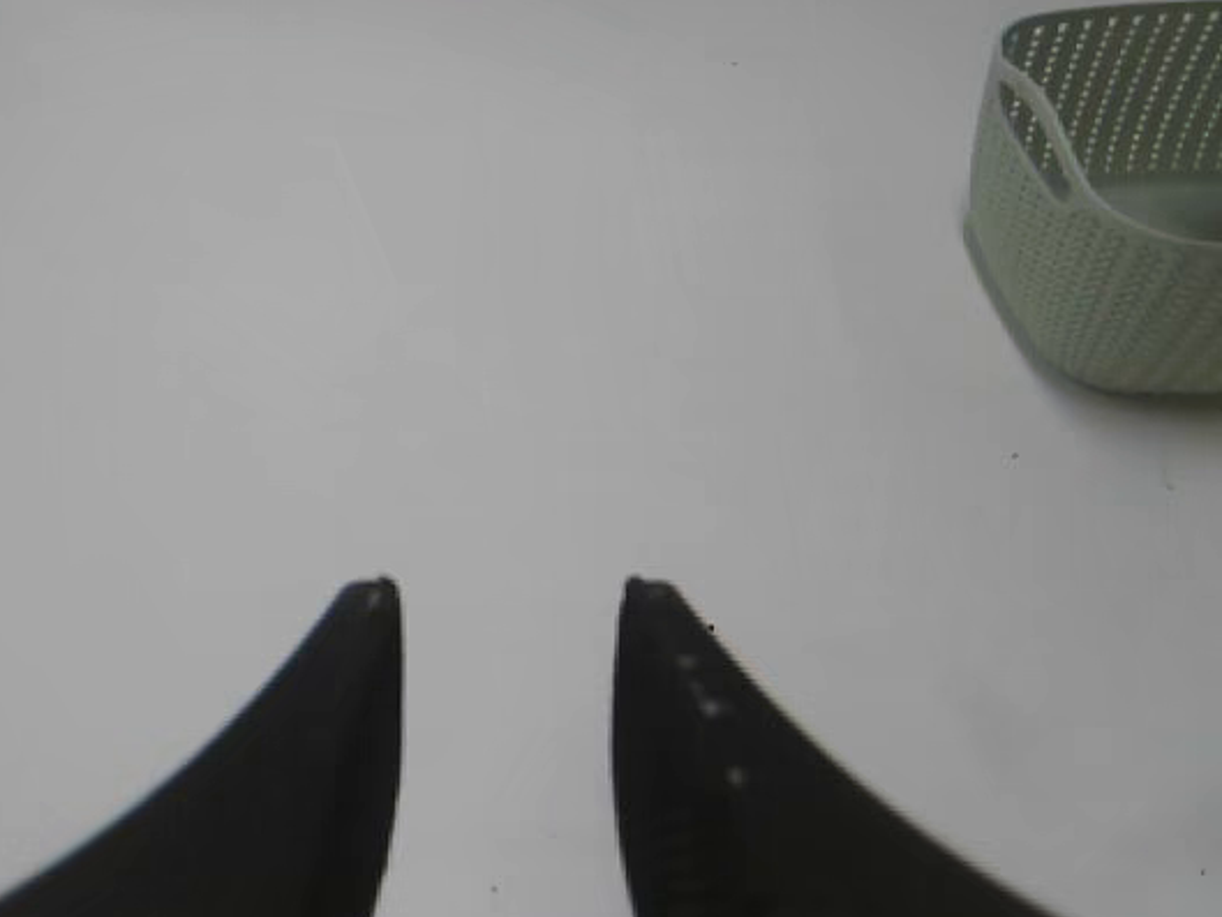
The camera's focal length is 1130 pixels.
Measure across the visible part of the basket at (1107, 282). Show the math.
Real size ≈ 16.0 cm
Edge pixels: (1092, 8), (1092, 389)
Apparent size = 389 − 8 = 381 px
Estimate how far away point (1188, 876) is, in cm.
32.1
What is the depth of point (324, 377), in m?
0.456
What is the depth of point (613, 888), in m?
0.320
